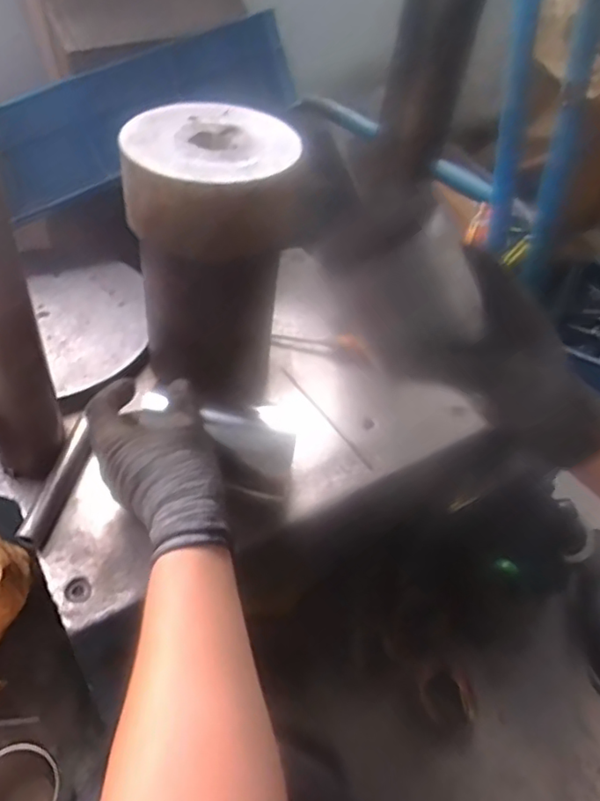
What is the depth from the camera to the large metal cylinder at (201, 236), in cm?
57.6
